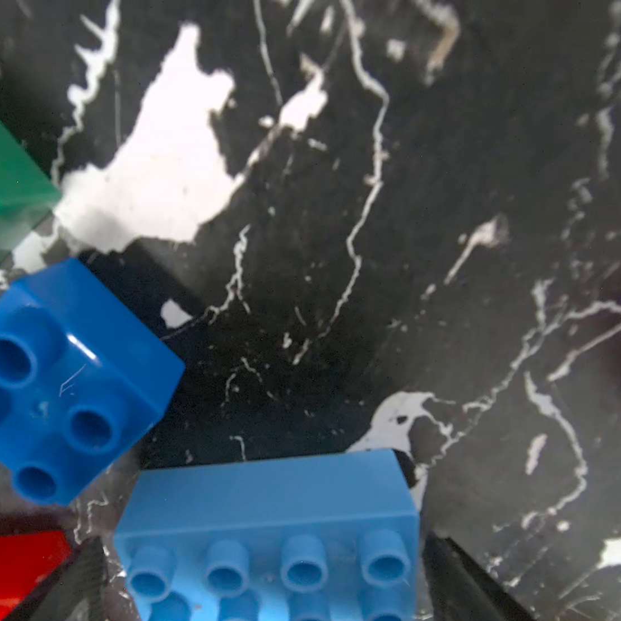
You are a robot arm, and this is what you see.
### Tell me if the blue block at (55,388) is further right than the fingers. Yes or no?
No

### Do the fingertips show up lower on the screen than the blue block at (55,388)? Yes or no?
Yes

